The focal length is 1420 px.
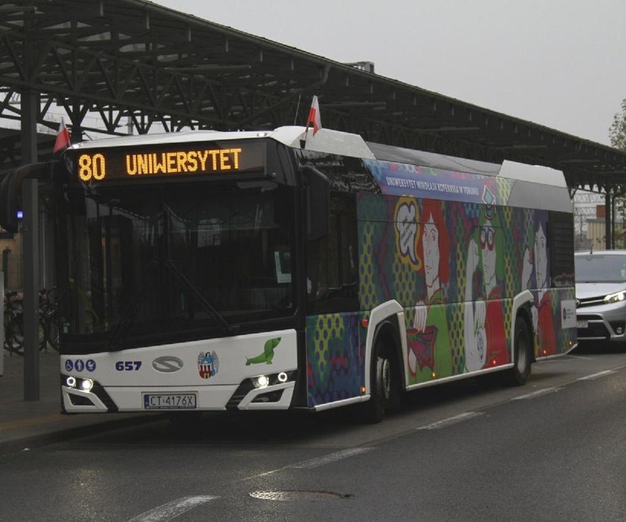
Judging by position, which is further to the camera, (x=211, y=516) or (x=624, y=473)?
(x=624, y=473)

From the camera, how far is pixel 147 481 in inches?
396

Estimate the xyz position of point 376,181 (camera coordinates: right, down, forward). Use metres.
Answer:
(0.63, -0.77, 13.92)

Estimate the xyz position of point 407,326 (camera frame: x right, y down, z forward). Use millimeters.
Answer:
(952, 659, 14391)

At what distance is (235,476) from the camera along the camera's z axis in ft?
33.6

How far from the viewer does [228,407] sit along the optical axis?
12055 mm

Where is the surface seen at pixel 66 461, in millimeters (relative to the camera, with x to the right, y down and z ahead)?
(-1999, 1626, 11539)

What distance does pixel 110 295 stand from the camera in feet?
40.4

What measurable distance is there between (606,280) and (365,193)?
13.8 metres

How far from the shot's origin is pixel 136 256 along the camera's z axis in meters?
12.3

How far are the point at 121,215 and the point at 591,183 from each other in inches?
1661

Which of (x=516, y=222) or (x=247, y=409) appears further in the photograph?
(x=516, y=222)

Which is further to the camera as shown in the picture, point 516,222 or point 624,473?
point 516,222

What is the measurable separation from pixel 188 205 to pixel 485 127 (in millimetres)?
22272

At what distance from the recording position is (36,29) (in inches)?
670

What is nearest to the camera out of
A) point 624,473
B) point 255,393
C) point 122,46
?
point 624,473

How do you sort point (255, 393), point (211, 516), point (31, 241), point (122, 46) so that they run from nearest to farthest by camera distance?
point (211, 516), point (255, 393), point (31, 241), point (122, 46)

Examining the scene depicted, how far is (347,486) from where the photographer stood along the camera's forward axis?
31.4 ft

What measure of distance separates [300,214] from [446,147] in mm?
25495

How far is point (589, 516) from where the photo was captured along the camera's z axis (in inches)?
326

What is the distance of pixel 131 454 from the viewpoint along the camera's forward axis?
11.9 meters

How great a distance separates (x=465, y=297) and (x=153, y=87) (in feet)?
31.1

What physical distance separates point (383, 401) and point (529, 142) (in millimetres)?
24565
